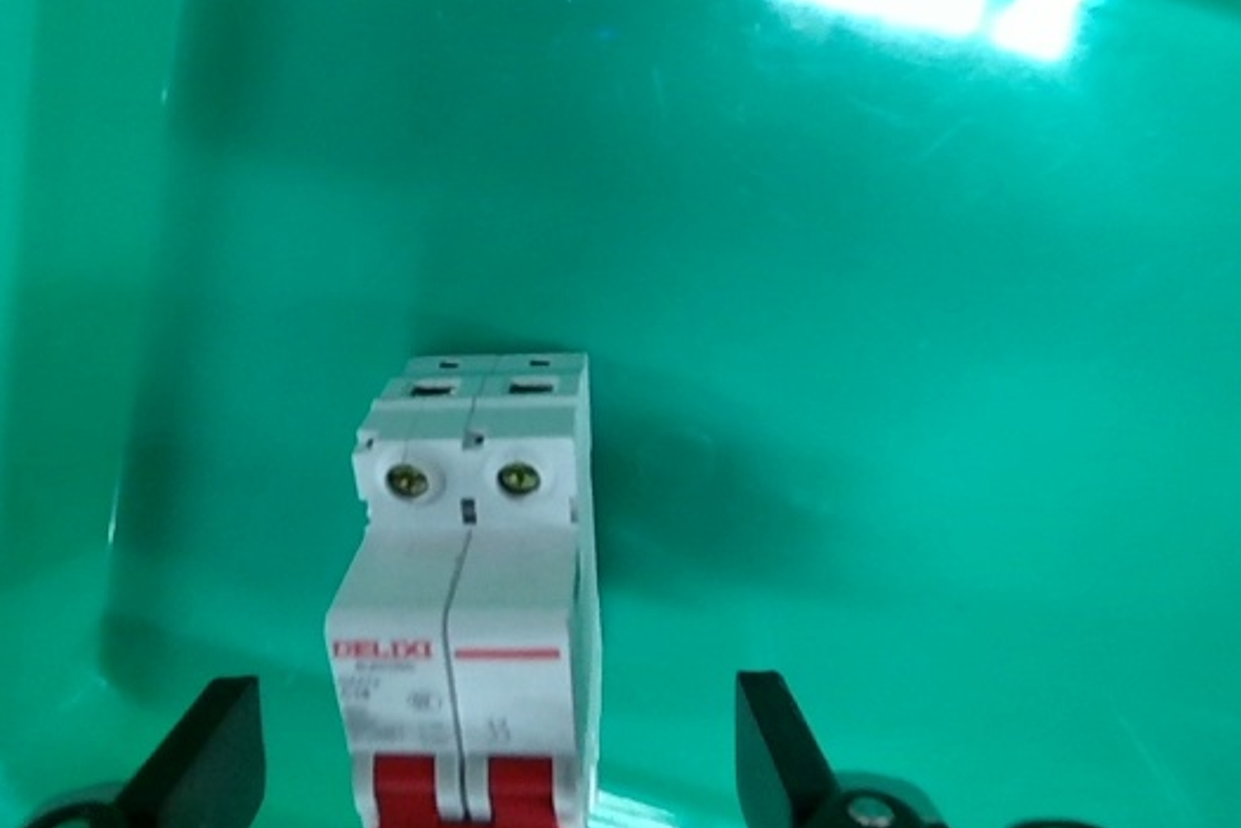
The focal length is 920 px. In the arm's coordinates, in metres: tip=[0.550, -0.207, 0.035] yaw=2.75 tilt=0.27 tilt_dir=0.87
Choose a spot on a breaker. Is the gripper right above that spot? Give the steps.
Breaker: pixel (465, 609)
Where the gripper would land: (497, 699)
Gap right in the picture ≈ 0.000 m
Gap up in the picture ≈ 0.034 m
Picture right, in the arm's axes = (cos(yaw), sin(yaw)) = (cos(2.75), sin(2.75)) = (-0.924, 0.382)
Picture up, in the arm's axes = (-sin(yaw), cos(yaw)) = (-0.382, -0.924)
Move = gap right * picture right + gap up * picture up = 0.000 * (-0.924, 0.382) + 0.034 * (-0.382, -0.924) = (-0.013, -0.031) m
Target = tip + move = (0.550, -0.207) + (-0.013, -0.031) = (0.537, -0.238) m
Length of the move = sqrt((-0.013)^2 + (-0.031)^2) = 0.034 m
Lined up (within 0.02 m)? 0.034 >= 0.02, so no
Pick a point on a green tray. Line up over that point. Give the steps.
Green tray: pixel (874, 121)
Where the gripper would land: (497, 699)
Gap right in the picture ≈ 0.065 m
Gap up in the picture ≈ 0.096 m
Picture right, in the arm's axes = (cos(yaw), sin(yaw)) = (cos(2.75), sin(2.75)) = (-0.924, 0.382)
Picture up, in the arm's axes = (-sin(yaw), cos(yaw)) = (-0.382, -0.924)
Move = gap right * picture right + gap up * picture up = 0.065 * (-0.924, 0.382) + 0.096 * (-0.382, -0.924) = (-0.097, -0.064) m
Target = tip + move = (0.550, -0.207) + (-0.097, -0.064) = (0.453, -0.271) m
Length of the move = sqrt((-0.097)^2 + (-0.064)^2) = 0.116 m
Already lined up (within 0.02 m)? 0.116 >= 0.02, so no
